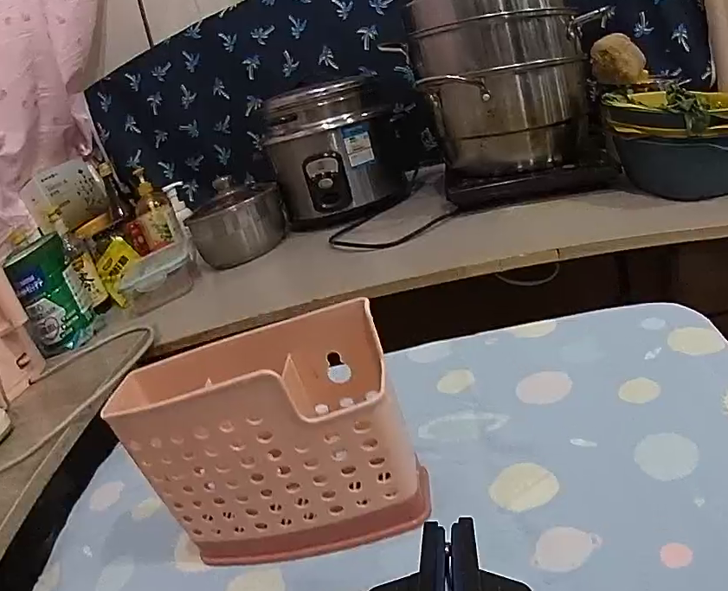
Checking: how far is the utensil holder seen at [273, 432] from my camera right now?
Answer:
It's about 12.0 in away.
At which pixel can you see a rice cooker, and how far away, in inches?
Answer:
[329, 150], 36.0 in
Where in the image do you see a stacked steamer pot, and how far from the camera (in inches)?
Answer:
[502, 77], 28.6 in
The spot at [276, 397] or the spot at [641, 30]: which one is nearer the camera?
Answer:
The nearer one is the spot at [276, 397].
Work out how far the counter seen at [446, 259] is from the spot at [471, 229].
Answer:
approx 4.1 in
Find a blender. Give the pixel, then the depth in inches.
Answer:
I can't see the blender here.
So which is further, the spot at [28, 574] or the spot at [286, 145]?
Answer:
The spot at [286, 145] is further away.
